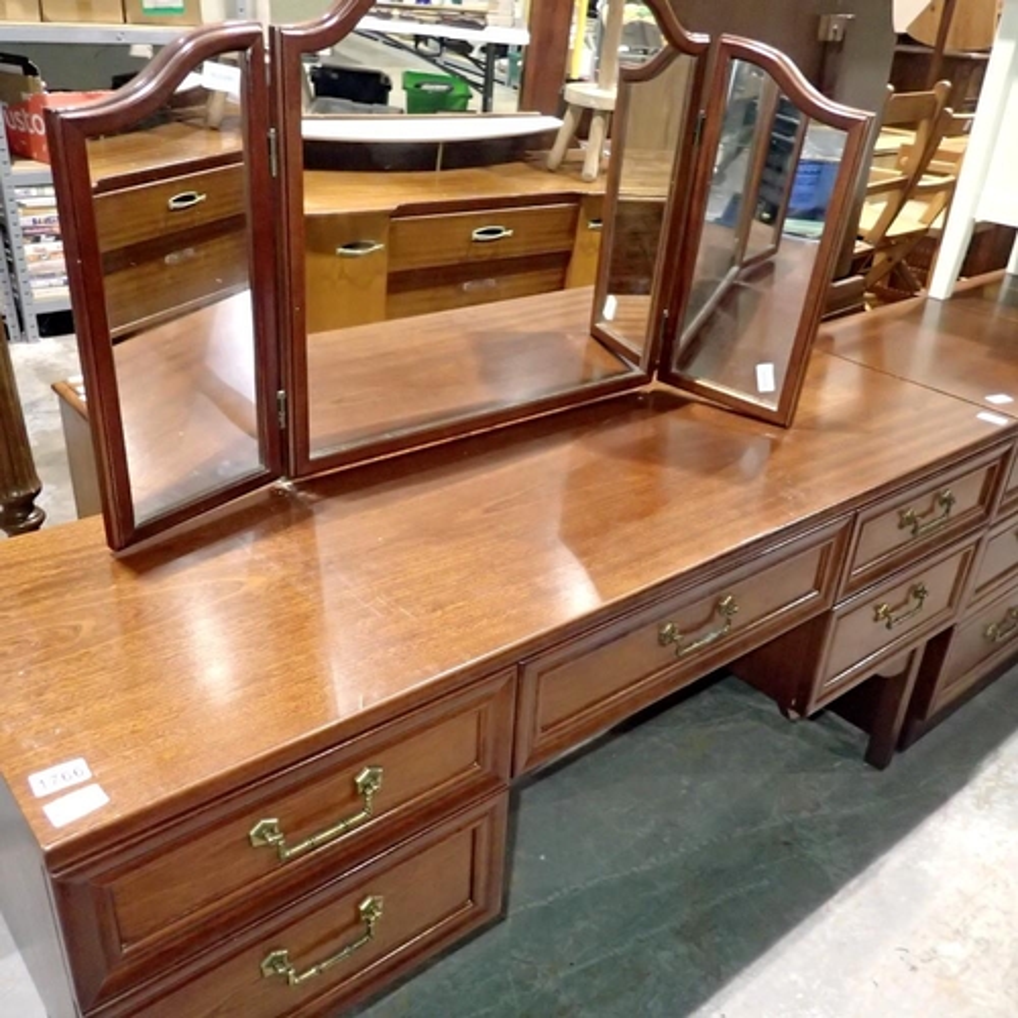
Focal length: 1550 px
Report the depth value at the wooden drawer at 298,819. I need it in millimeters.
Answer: 1407 millimeters
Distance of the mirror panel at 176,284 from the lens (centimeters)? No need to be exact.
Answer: 153 centimeters
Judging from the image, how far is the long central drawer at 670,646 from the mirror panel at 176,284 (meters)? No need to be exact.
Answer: 0.64 meters
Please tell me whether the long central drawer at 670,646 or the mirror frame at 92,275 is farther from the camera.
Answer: the long central drawer
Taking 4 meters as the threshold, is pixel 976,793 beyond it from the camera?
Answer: no
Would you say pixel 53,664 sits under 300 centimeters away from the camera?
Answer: yes
